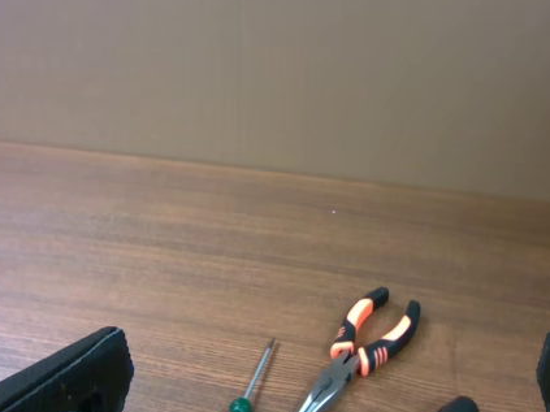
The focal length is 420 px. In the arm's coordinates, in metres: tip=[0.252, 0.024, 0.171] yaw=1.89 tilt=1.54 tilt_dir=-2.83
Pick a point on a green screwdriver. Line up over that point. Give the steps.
Green screwdriver: pixel (241, 406)
Going straight down, the gripper lands: below the image
Offset right in the image ~ -0.048 m
Offset up in the image ~ 0.116 m
Image right, in the arm's axes = (cos(yaw), sin(yaw)) = (cos(1.89), sin(1.89)) = (-0.314, 0.949)
Image up, in the arm's axes = (-sin(yaw), cos(yaw)) = (-0.949, -0.314)
Move = offset right * image right + offset up * image up = -0.048 * (-0.314, 0.949) + 0.116 * (-0.949, -0.314) = (-0.095, -0.082) m
Target = tip + move = (0.252, 0.024) + (-0.095, -0.082) = (0.157, -0.058) m
Length of the move = sqrt((-0.095)**2 + (-0.082)**2) = 0.125 m
Lined up to begin with (within 0.02 m)? 0.125 >= 0.02, so no
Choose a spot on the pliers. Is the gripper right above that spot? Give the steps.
Pliers: pixel (354, 360)
Going straight down, the gripper lands: below the image
Offset right in the image ~ 0.027 m
Offset up in the image ~ 0.158 m
Image right, in the arm's axes = (cos(yaw), sin(yaw)) = (cos(1.89), sin(1.89)) = (-0.314, 0.949)
Image up, in the arm's axes = (-sin(yaw), cos(yaw)) = (-0.949, -0.314)
Move = offset right * image right + offset up * image up = 0.027 * (-0.314, 0.949) + 0.158 * (-0.949, -0.314) = (-0.158, -0.024) m
Target = tip + move = (0.252, 0.024) + (-0.158, -0.024) = (0.094, 0.000) m
Length of the move = sqrt((-0.158)**2 + (-0.024)**2) = 0.160 m
Lined up (within 0.02 m)? 0.160 >= 0.02, so no
